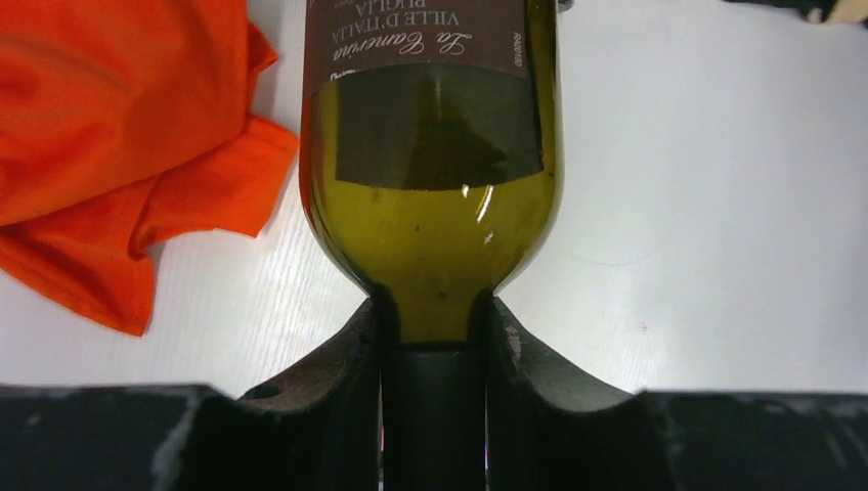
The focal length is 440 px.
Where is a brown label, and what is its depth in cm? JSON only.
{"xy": [365, 35], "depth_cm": 10.1}
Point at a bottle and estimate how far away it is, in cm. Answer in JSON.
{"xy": [429, 164], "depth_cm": 10.2}
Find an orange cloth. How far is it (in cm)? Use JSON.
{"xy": [142, 161], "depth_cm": 24.7}
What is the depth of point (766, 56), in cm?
36.7
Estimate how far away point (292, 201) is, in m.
0.324
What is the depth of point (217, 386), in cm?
32.9
